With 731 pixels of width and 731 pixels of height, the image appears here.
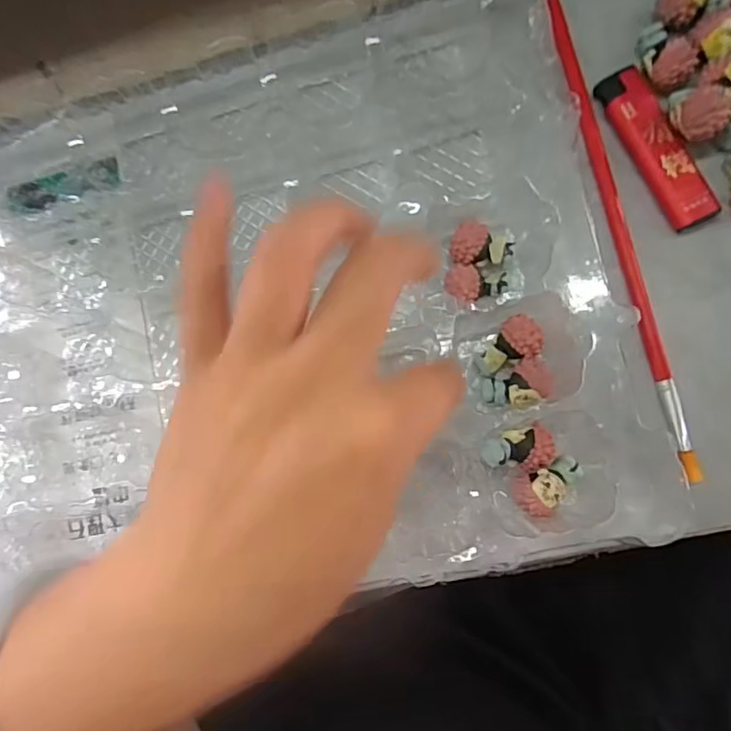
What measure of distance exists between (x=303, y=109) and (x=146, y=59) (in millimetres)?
89

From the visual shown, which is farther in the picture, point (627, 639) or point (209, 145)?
point (627, 639)

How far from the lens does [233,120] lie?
29.3 cm

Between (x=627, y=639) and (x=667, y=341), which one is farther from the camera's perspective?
(x=627, y=639)

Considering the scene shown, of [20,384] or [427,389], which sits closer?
[427,389]

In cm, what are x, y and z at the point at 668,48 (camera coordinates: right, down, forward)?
(13.0, -13.6, 26.0)

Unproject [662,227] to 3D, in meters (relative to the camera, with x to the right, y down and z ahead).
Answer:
(0.133, -0.061, 0.263)

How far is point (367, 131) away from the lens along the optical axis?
28.5 centimetres

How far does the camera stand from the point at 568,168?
10.47 inches

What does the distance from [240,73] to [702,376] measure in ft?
0.87

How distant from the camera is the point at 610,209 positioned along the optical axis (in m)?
0.26

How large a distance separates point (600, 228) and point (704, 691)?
0.34 metres

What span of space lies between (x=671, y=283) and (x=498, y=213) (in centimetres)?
8.3

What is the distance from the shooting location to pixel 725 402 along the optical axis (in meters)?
0.25

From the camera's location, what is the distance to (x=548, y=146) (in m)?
0.27

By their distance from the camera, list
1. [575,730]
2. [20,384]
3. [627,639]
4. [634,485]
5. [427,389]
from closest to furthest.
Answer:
[427,389], [634,485], [20,384], [575,730], [627,639]

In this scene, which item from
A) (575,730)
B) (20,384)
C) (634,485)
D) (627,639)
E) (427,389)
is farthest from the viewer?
(627,639)

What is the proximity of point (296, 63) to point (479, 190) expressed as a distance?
0.12 metres

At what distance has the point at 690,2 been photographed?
0.26 metres

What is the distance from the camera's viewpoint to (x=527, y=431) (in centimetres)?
23.3

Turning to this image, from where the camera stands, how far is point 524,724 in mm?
325

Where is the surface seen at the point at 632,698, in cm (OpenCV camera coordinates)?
(17.2, 21.8, 35.0)

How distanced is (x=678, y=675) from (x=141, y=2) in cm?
55.4
